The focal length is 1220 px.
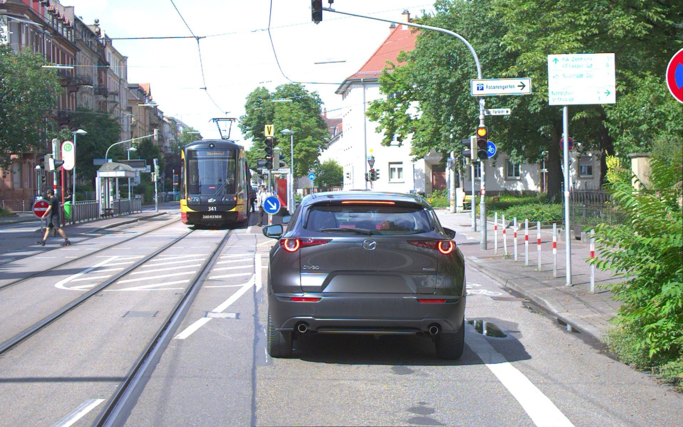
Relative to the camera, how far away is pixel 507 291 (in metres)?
19.6

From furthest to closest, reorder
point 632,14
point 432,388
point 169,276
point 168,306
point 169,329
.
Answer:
point 632,14
point 169,276
point 168,306
point 169,329
point 432,388

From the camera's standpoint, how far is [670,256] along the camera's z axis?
10.6m

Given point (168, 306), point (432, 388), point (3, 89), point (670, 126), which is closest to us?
point (432, 388)

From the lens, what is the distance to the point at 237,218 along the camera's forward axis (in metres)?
47.7

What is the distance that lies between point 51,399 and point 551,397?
371 centimetres

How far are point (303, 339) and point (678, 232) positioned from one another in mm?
3483

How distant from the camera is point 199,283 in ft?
64.1

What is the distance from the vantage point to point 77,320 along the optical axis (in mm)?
14226

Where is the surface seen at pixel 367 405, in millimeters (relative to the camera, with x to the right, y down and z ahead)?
(207, 1409, 8824)

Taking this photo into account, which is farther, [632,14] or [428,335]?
[632,14]

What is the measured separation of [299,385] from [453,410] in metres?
1.55

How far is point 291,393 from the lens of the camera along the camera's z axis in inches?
363

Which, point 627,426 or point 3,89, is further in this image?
point 3,89

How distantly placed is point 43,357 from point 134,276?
1021 cm

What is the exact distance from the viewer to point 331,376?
10.1 m

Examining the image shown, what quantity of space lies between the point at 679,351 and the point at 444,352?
196 cm

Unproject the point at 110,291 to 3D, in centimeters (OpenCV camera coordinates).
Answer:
(-338, 122, 1805)

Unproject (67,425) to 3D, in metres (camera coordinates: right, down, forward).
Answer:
(-1.73, 1.37, 7.76)

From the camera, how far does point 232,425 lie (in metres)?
7.91

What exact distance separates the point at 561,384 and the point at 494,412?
1697 millimetres

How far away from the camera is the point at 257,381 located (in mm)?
9898

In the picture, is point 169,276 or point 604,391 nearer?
point 604,391
